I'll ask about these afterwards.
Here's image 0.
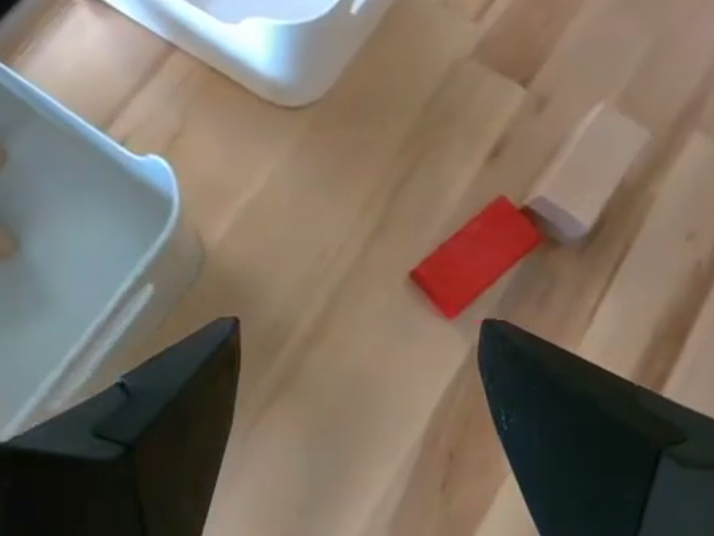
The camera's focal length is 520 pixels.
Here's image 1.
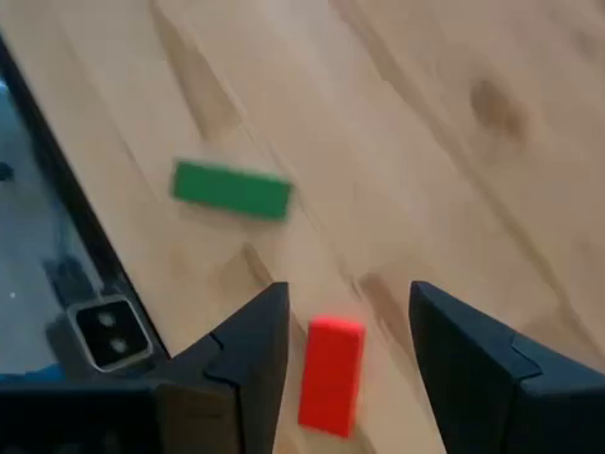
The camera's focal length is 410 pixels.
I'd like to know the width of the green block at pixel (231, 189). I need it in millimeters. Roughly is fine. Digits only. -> 25
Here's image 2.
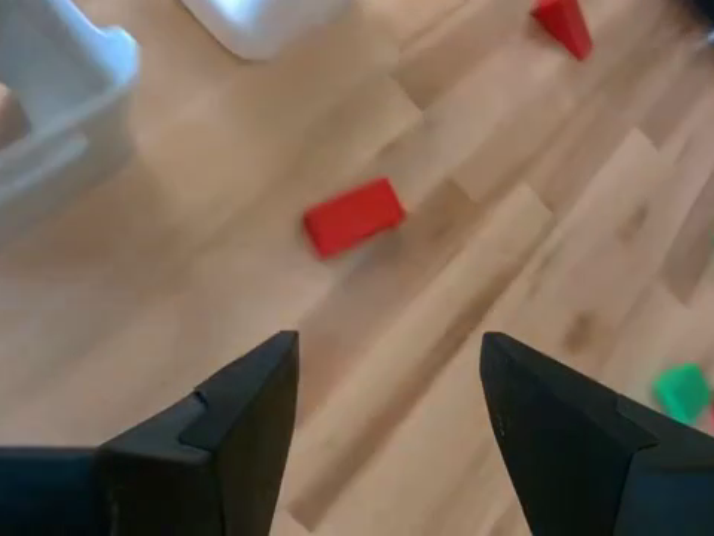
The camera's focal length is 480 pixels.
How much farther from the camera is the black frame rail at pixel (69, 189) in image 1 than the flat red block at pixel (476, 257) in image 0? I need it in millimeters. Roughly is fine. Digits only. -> 52
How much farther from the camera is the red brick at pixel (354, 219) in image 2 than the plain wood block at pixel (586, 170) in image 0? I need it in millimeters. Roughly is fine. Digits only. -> 52
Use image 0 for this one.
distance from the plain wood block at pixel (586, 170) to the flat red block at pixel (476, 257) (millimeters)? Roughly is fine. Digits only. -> 66
